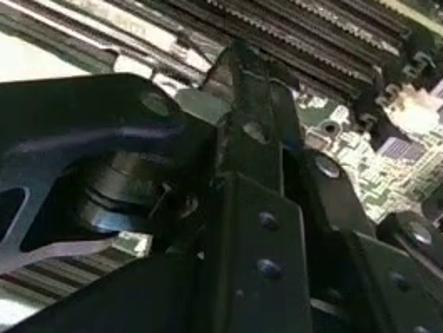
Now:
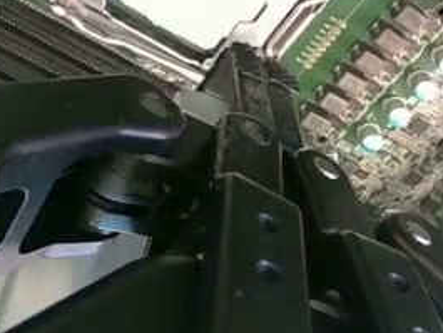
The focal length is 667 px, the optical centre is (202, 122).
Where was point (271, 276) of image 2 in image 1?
on the gripper
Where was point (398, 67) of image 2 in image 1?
hidden
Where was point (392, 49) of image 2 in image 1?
hidden
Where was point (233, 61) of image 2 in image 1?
on the gripper
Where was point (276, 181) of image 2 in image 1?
on the gripper
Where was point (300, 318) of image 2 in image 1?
on the gripper
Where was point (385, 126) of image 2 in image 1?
hidden
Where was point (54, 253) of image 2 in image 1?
on the gripper
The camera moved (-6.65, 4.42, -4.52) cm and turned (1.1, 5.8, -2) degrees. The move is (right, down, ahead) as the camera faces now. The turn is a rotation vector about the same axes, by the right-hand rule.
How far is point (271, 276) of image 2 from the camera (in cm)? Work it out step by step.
Match in image 1: it moves with the camera, so can't triangulate
Depth ≈ 8.2 cm
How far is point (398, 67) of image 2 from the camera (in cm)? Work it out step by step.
Match in image 1: hidden, so can't triangulate
Depth ≈ 24.0 cm
